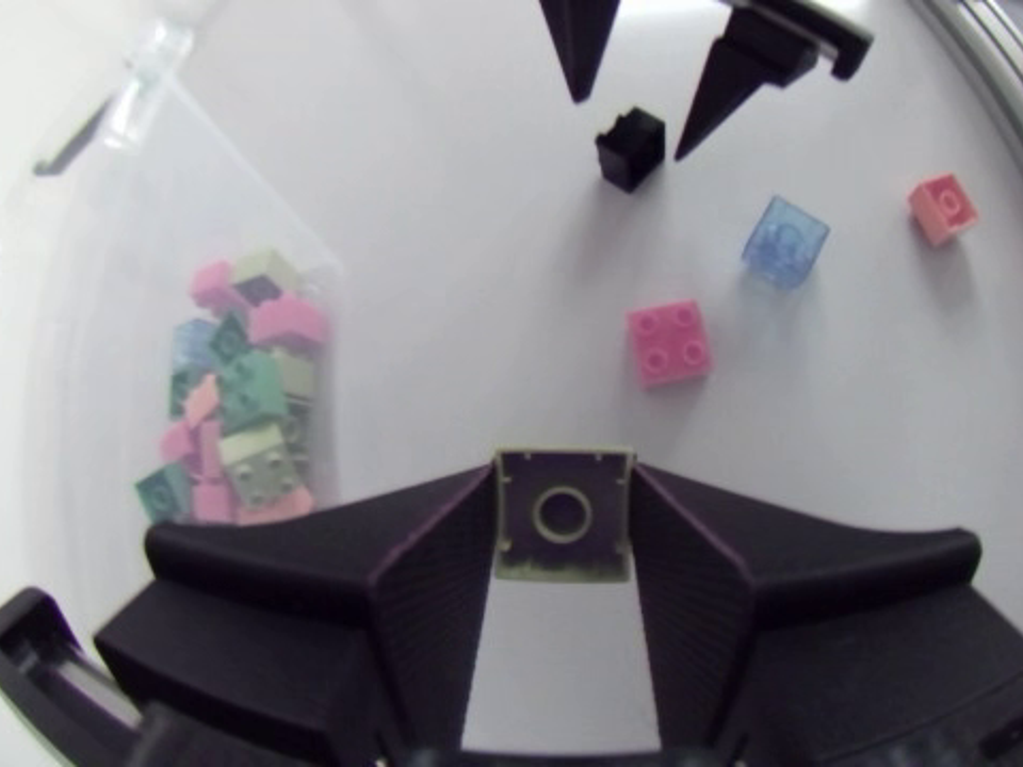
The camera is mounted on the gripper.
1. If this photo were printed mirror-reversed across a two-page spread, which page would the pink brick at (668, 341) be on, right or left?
left
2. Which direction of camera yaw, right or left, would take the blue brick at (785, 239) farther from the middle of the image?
left
